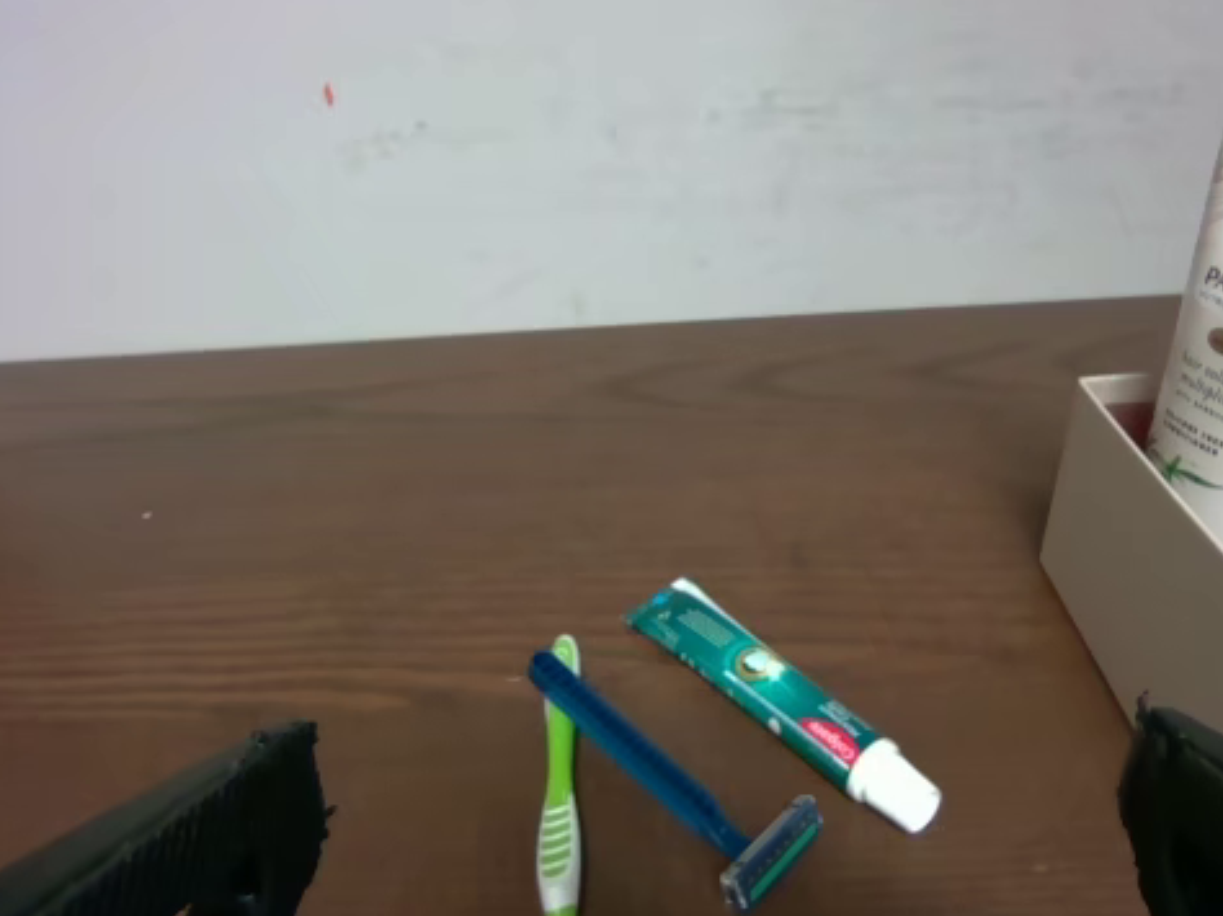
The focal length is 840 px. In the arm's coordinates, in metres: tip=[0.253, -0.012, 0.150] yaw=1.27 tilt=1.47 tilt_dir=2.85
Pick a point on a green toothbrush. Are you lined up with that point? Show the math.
Green toothbrush: at (561, 808)
Spot straight below the gripper: below the picture
Gap right in the picture ≈ -0.048 m
Gap up in the picture ≈ 0.099 m
Picture right, in the arm's axes = (cos(yaw), sin(yaw)) = (cos(1.27), sin(1.27)) = (0.296, 0.955)
Picture up, in the arm's axes = (-sin(yaw), cos(yaw)) = (-0.955, 0.296)
Move = gap right * picture right + gap up * picture up = -0.048 * (0.296, 0.955) + 0.099 * (-0.955, 0.296) = (-0.109, -0.017) m
Target = tip + move = (0.253, -0.012) + (-0.109, -0.017) = (0.144, -0.029) m
Distance to move = sqrt((-0.109)^2 + (-0.017)^2) = 0.110 m
Lined up (within 0.02 m)? 0.110 >= 0.02, so no
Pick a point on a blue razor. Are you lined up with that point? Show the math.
Blue razor: at (659, 775)
Spot straight below the gripper: below the picture
Gap right in the picture ≈ -0.018 m
Gap up in the picture ≈ 0.115 m
Picture right, in the arm's axes = (cos(yaw), sin(yaw)) = (cos(1.27), sin(1.27)) = (0.296, 0.955)
Picture up, in the arm's axes = (-sin(yaw), cos(yaw)) = (-0.955, 0.296)
Move = gap right * picture right + gap up * picture up = -0.018 * (0.296, 0.955) + 0.115 * (-0.955, 0.296) = (-0.115, 0.017) m
Target = tip + move = (0.253, -0.012) + (-0.115, 0.017) = (0.138, 0.005) m
Distance to move = sqrt((-0.115)^2 + 0.017^2) = 0.116 m
Lined up (within 0.02 m)? 0.116 >= 0.02, so no
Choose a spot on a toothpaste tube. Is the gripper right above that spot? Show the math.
Toothpaste tube: at (783, 703)
Spot straight below the gripper: below the picture
Gap right in the picture ≈ 0.024 m
Gap up in the picture ≈ 0.139 m
Picture right, in the arm's axes = (cos(yaw), sin(yaw)) = (cos(1.27), sin(1.27)) = (0.296, 0.955)
Picture up, in the arm's axes = (-sin(yaw), cos(yaw)) = (-0.955, 0.296)
Move = gap right * picture right + gap up * picture up = 0.024 * (0.296, 0.955) + 0.139 * (-0.955, 0.296) = (-0.126, 0.064) m
Target = tip + move = (0.253, -0.012) + (-0.126, 0.064) = (0.127, 0.052) m
Distance to move = sqrt((-0.126)^2 + 0.064^2) = 0.141 m
Lined up (within 0.02 m)? 0.141 >= 0.02, so no
